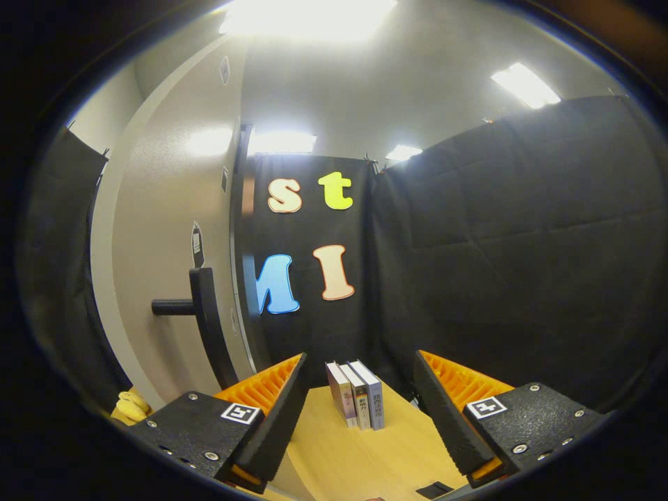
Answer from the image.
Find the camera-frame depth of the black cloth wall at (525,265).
approx. 0.557 m

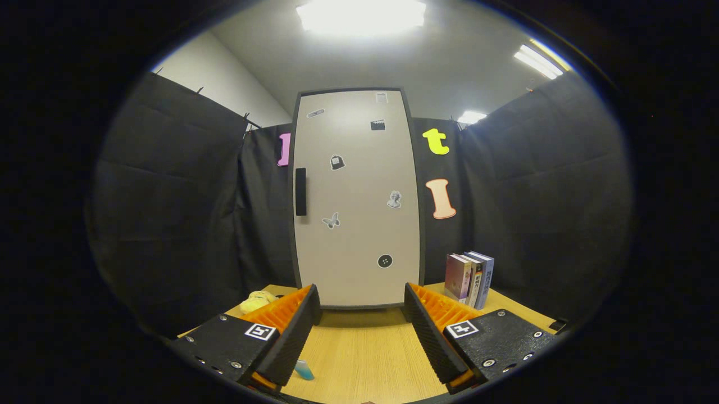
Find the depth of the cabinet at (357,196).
approx. 0.479 m

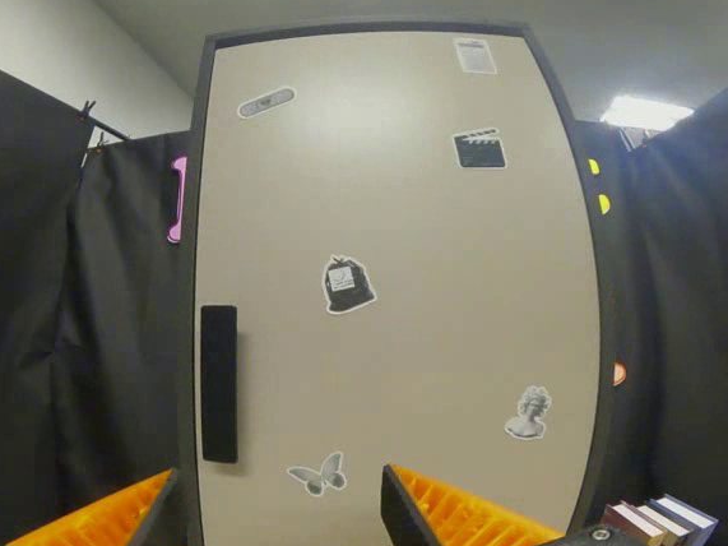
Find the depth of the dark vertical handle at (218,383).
approx. 0.287 m

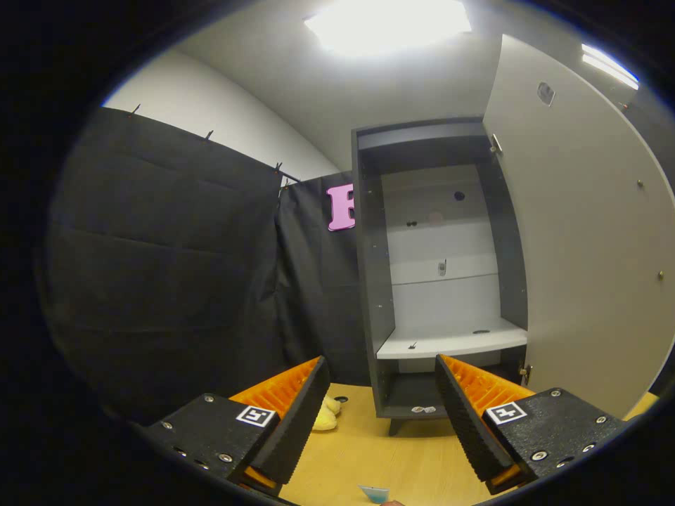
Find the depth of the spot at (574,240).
approx. 0.179 m

